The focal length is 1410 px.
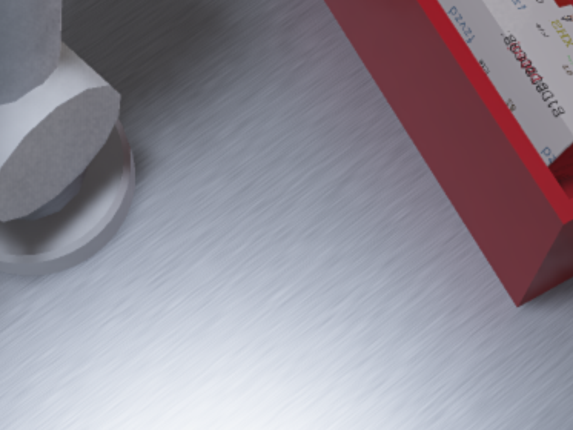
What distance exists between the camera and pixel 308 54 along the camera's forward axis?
948mm

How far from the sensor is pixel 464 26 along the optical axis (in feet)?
2.865

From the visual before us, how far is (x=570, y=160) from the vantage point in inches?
34.15

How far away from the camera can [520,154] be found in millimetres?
742

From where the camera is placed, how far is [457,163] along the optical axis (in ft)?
2.809

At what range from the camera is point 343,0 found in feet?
3.000

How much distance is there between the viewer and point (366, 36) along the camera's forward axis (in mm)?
905
